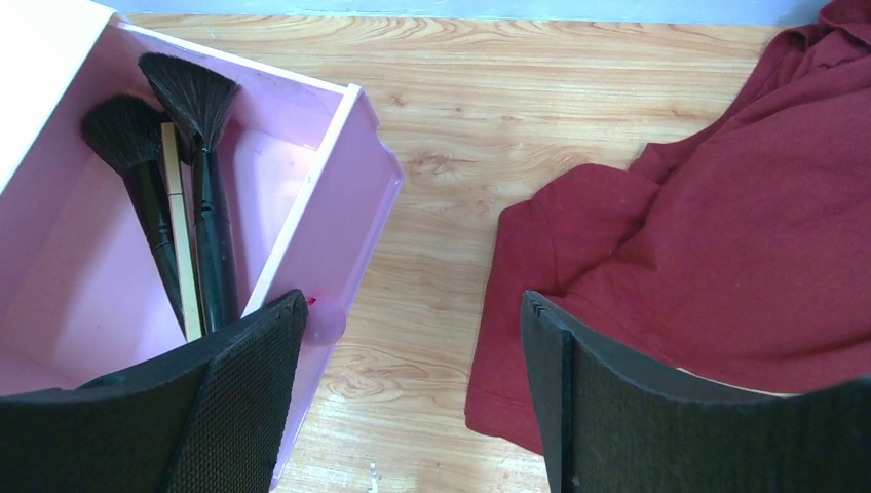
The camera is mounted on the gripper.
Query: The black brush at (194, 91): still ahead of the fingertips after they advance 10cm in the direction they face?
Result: nope
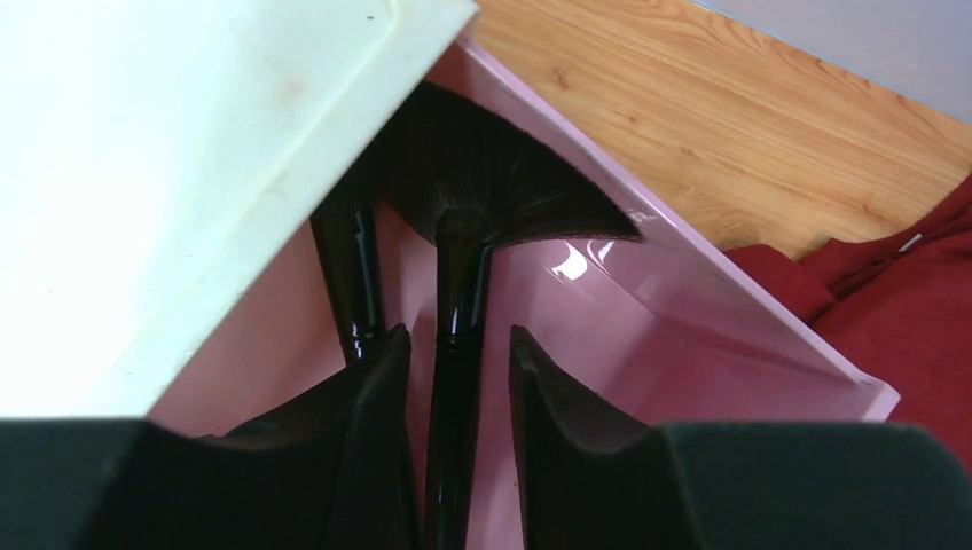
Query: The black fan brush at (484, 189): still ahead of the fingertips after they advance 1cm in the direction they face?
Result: yep
